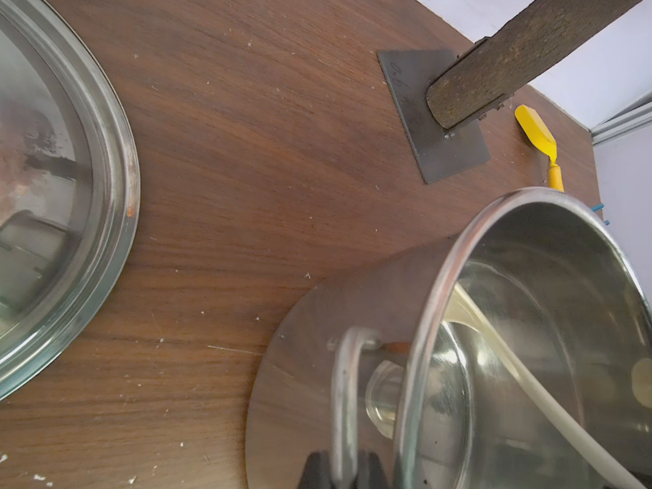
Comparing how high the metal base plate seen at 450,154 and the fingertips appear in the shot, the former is higher.
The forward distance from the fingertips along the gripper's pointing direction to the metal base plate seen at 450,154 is 37 cm.
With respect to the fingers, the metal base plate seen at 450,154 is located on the right.
